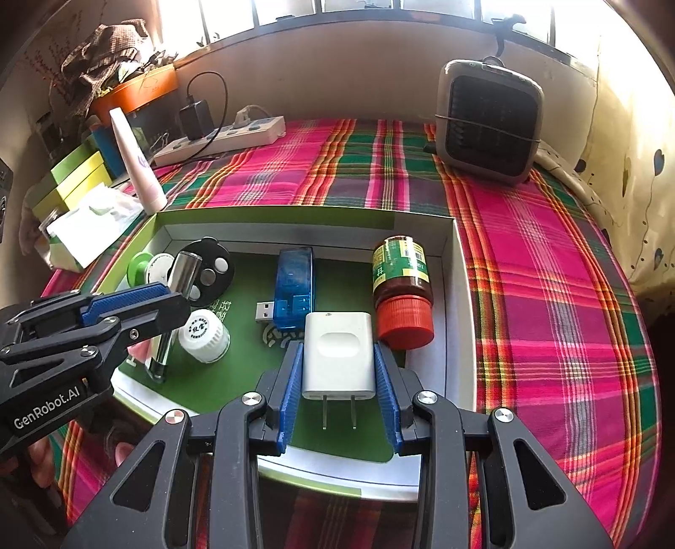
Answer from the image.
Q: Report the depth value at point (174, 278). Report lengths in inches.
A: about 5in
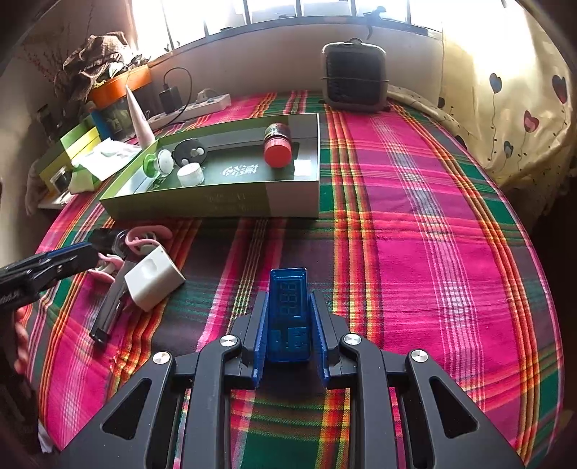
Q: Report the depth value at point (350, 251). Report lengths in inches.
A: about 6in
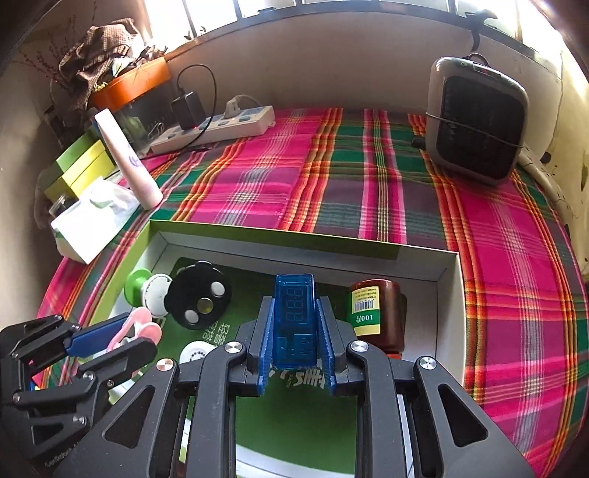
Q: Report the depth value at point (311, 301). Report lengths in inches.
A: about 5in
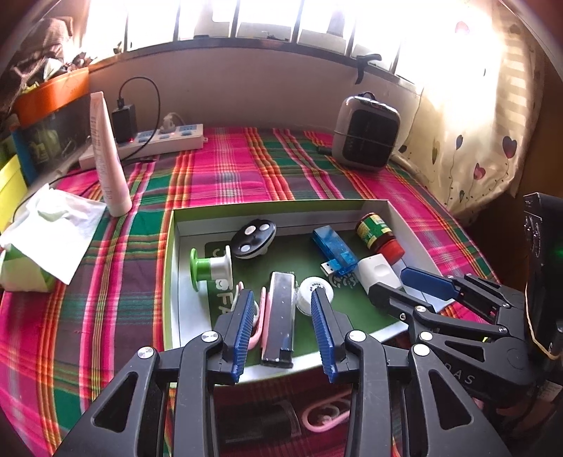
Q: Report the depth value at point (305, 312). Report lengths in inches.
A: about 6in
